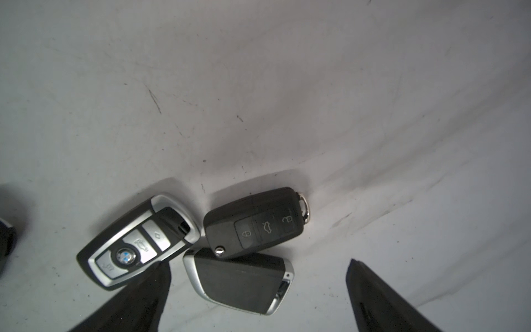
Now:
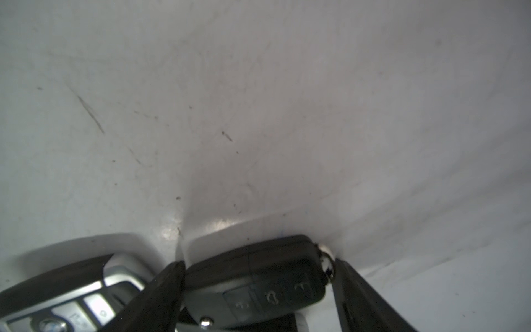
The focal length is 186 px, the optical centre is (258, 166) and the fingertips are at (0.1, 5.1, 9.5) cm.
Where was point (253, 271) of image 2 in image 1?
[255, 206]
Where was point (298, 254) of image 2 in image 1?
[285, 195]
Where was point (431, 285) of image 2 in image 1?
[379, 233]
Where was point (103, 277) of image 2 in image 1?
[152, 206]
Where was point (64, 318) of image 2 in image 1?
[132, 244]
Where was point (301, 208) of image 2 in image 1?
[287, 170]
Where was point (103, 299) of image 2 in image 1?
[155, 223]
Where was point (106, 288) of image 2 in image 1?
[155, 214]
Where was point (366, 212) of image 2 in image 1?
[329, 174]
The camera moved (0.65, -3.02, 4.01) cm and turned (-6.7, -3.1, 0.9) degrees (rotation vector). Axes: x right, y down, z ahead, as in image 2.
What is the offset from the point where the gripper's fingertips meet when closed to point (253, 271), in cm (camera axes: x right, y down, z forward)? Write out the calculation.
In image 1: (255, 206)
Lens distortion: small
With the camera's turn undone = (255, 206) rotated by (6.7, 3.1, -0.9) degrees = (265, 184)
Parallax in y = 184 - 271 = -87 px
Pixels from centre = 184 - 166 = 18 px
Depth = (focal length × move down - pixels from centre × move ahead) / parallax = (186 × (-3.02) - 18 × 4.01) / (-87) = (-561.72 - 72.18) / (-87) = -633.9 / (-87) = 7.3 cm
Right of the camera ≈ -0.2 cm
Down from the camera ≈ 3.8 cm
Offset = (right, down, depth) - fingertips = (-0.2, 3.8, 7.3) - (0.1, 5.1, 9.5) = (-0.3, -1.3, -2.2) cm
Between the fingers? no
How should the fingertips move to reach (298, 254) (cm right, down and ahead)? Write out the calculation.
In image 1: (285, 195)
Lens distortion: small
With the camera's turn undone = (285, 195) rotated by (6.7, 3.1, -0.9) degrees = (295, 173)
Parallax in y = 173 - 254 = -81 px
Pixels from centre = 173 - 166 = 7 px
Depth = (focal length × move down - pixels from centre × move ahead) / parallax = (186 × (-3.02) - 7 × 4.01) / (-81) = (-561.72 - 28.07) / (-81) = -589.79 / (-81) = 7.3 cm
Right of the camera ≈ 1.6 cm
Down from the camera ≈ 3.2 cm
Offset = (right, down, depth) - fingertips = (1.6, 3.2, 7.3) - (0.1, 5.1, 9.5) = (1.5, -1.9, -2.2) cm
Between the fingers? no
